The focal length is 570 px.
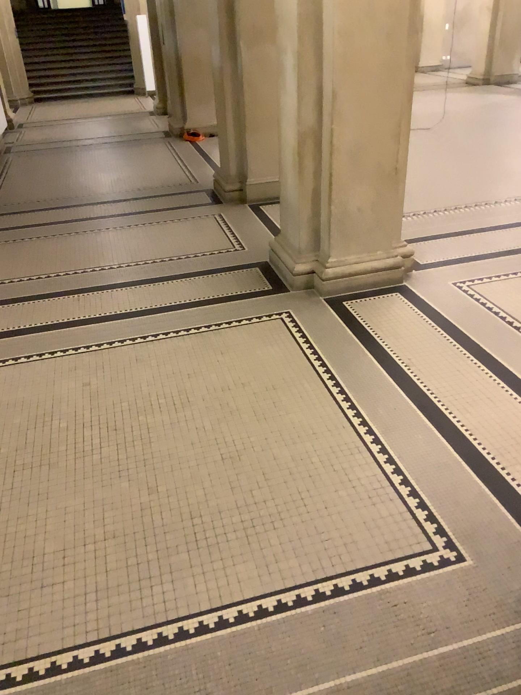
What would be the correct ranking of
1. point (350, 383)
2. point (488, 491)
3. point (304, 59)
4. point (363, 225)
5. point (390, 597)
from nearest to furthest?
point (390, 597), point (488, 491), point (350, 383), point (304, 59), point (363, 225)

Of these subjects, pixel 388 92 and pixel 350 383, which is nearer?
pixel 350 383

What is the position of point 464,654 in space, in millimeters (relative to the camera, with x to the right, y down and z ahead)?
(741, 1137, 2074)

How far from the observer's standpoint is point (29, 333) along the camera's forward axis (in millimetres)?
4379

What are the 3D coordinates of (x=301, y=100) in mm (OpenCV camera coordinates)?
(304, -1741, 4168)

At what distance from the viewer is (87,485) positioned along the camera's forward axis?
292 cm

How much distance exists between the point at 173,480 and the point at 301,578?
860 mm

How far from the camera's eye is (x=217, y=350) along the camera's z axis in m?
4.05

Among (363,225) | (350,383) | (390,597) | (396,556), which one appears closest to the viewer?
(390,597)

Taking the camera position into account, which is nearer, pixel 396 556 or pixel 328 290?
pixel 396 556

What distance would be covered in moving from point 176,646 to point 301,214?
3.34 m

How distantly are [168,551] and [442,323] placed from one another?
2.63 m

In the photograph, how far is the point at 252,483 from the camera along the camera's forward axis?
114 inches

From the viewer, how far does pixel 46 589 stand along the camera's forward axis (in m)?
2.39

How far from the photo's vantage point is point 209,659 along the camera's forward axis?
2.09m

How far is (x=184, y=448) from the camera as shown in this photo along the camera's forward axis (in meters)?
3.14

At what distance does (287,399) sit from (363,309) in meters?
1.29

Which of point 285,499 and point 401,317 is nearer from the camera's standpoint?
point 285,499

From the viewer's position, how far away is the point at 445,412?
3.28 meters

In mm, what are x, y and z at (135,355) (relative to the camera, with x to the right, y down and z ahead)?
(-872, 111, 4039)

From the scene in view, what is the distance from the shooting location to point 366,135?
4.20m

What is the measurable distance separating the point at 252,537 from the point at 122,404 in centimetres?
133

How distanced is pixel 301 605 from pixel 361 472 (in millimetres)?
820
